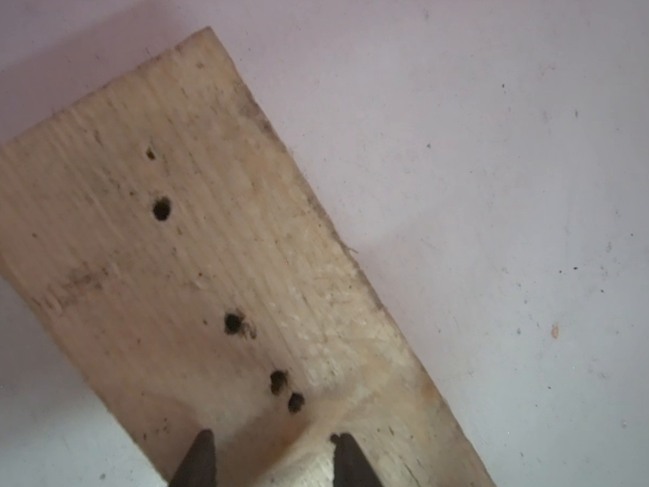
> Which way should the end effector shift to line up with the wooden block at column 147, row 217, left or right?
I'm going with left.
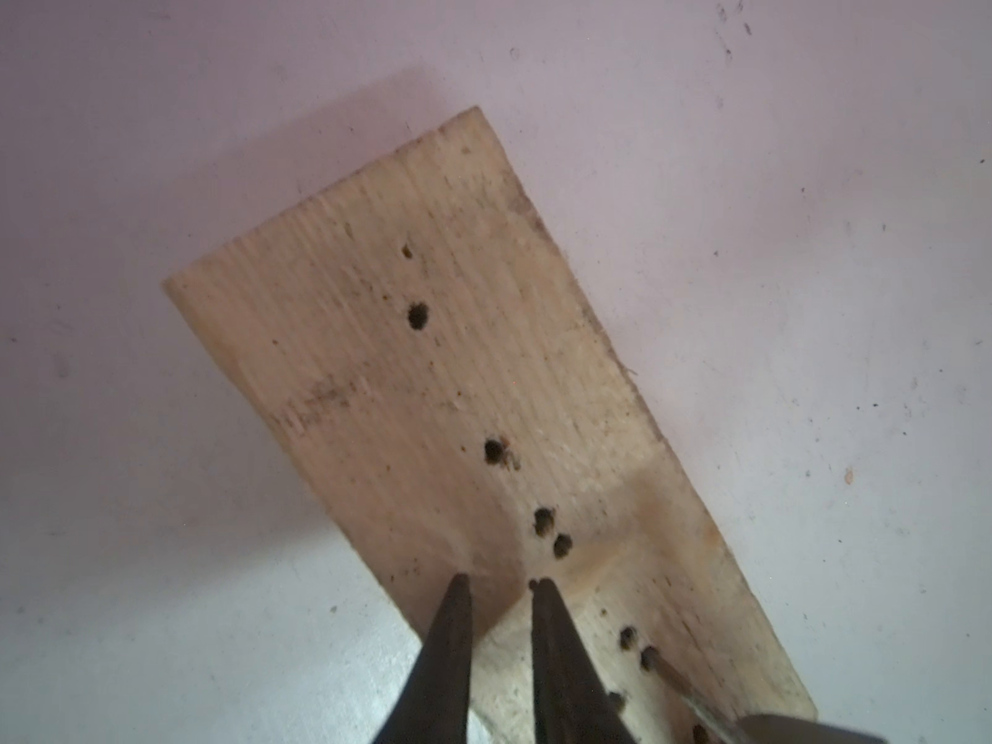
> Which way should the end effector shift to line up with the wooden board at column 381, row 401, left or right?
I'm going with left.
